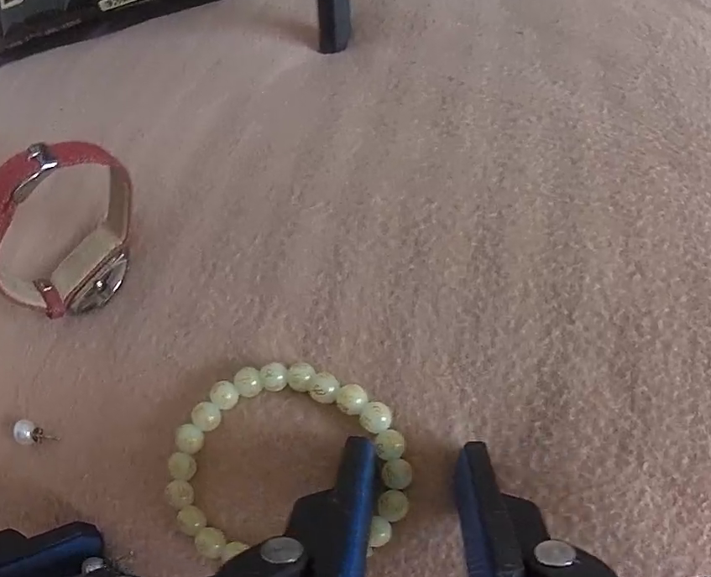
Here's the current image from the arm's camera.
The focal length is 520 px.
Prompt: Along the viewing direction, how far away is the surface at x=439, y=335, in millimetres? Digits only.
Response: 136

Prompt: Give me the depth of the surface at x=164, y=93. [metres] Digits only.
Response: 0.221

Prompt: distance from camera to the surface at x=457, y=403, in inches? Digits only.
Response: 4.9

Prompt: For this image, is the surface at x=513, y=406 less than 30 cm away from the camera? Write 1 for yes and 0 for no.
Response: 1

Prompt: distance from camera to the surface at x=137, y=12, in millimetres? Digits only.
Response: 268

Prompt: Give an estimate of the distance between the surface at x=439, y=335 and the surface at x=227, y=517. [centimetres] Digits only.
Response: 7.4

